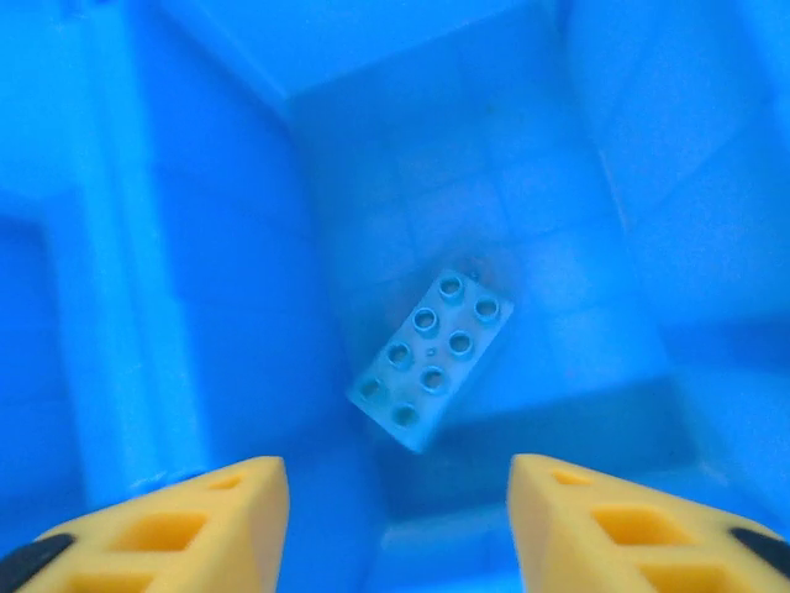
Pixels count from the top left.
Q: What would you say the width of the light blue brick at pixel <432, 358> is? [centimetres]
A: approximately 3.2 cm
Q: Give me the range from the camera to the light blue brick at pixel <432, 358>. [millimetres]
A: approximately 185 mm
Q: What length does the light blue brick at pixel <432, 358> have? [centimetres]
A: approximately 6.7 cm
